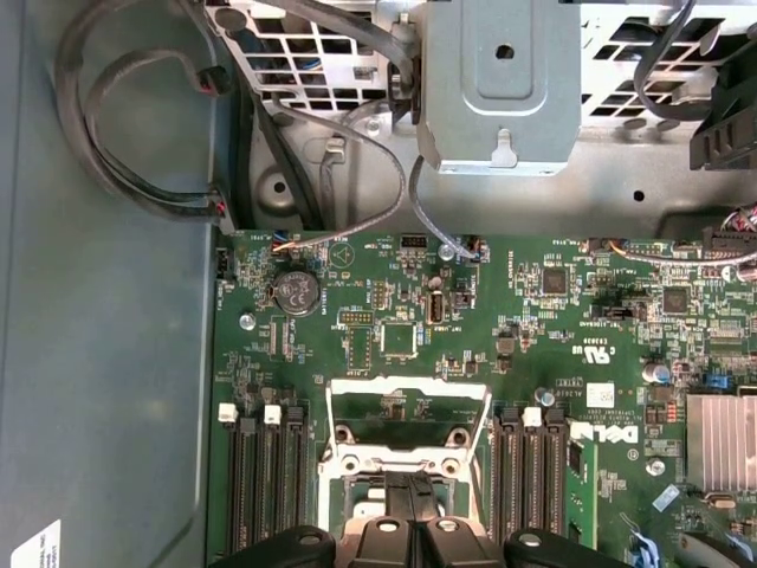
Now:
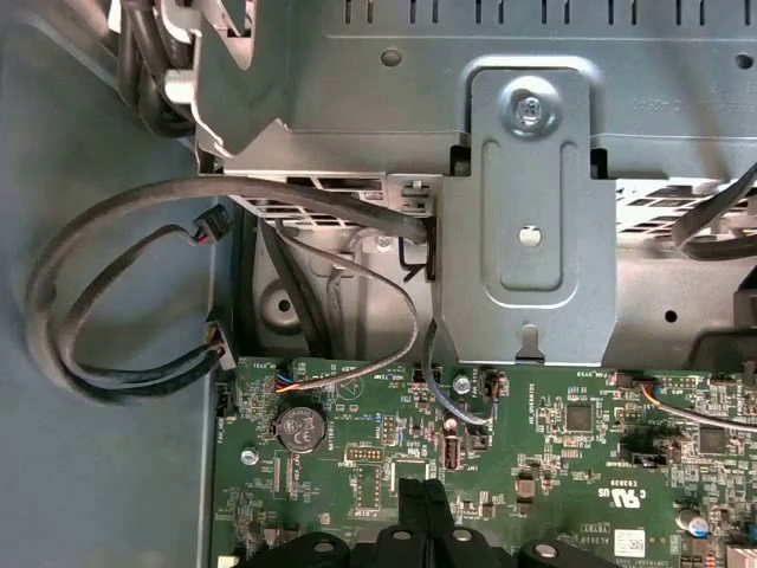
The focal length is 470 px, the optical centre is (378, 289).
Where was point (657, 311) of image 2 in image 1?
[626, 191]
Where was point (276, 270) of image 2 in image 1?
[271, 152]
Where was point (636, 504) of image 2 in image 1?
[607, 360]
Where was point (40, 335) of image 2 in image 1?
[69, 94]
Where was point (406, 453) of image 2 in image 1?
[395, 316]
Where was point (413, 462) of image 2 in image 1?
[401, 324]
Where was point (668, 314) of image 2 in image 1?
[636, 193]
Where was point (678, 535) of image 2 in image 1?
[644, 387]
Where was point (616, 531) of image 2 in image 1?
[588, 385]
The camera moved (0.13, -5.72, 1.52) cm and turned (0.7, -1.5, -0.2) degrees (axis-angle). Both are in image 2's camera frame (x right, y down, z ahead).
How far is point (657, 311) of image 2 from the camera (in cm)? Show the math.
In image 1: (626, 191)
Lens distortion: small
Without the rotation = (626, 191) rotated by (-0.7, 1.5, 0.2) degrees = (642, 197)
Disparity in y = 197 − 311 = -114 px
Pixels from centre = 197 − 289 = -92 px
Depth = (focal length × move down − pixels from centre × move ahead) / disparity = (470 × (-5.72) − (-92) × 1.52) / (-114) = (-2688.4 − (-139.84)) / (-114) = -2548.56 / (-114) = 22.4 cm
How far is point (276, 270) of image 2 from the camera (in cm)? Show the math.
In image 1: (271, 152)
Lens distortion: small
Without the rotation = (271, 152) rotated by (-0.7, 1.5, 0.2) degrees = (285, 159)
Disparity in y = 159 − 270 = -111 px
Pixels from centre = 159 − 289 = -130 px
Depth = (focal length × move down − pixels from centre × move ahead) / disparity = (470 × (-5.72) − (-130) × 1.52) / (-111) = (-2688.4 − (-197.6)) / (-111) = -2490.8 / (-111) = 22.4 cm
